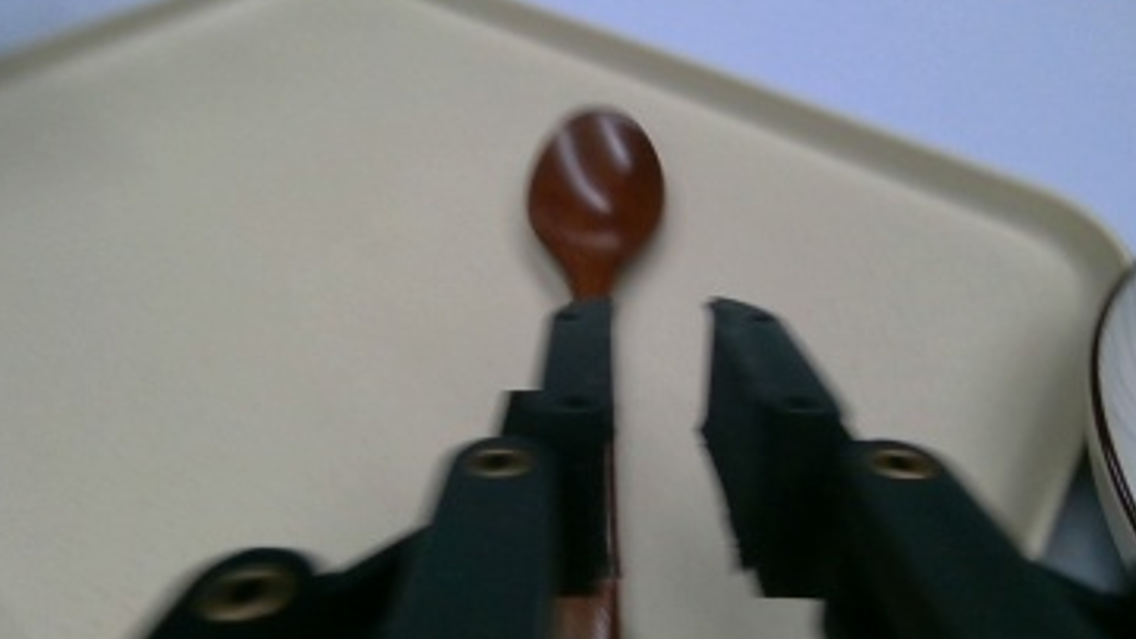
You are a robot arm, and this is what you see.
Input: Quick check: width of the brown spoon at (599,187) (inches)? Reply in plain English.
Output: The real width of the brown spoon at (599,187) is roughly 1.5 inches.
Input: i need the depth for the brown spoon at (599,187)
Give it in inches. Reply in plain English.
Output: By my estimate, the brown spoon at (599,187) is 7.8 inches from the camera.
